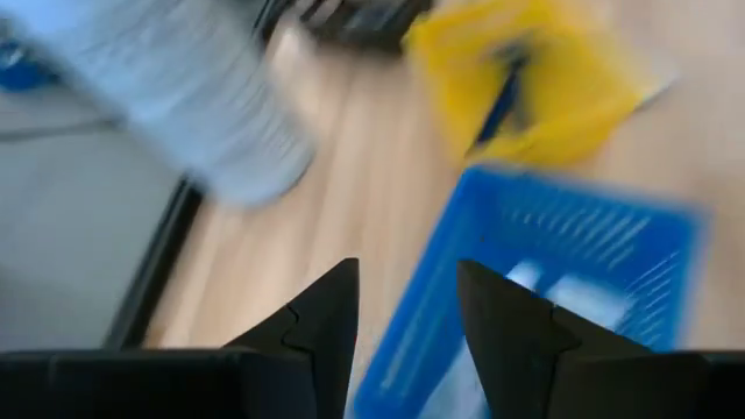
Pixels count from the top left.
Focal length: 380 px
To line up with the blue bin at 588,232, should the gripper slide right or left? Right
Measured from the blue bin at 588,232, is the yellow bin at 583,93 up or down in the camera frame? Up
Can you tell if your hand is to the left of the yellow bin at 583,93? Yes
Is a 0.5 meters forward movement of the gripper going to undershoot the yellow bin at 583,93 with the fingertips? No
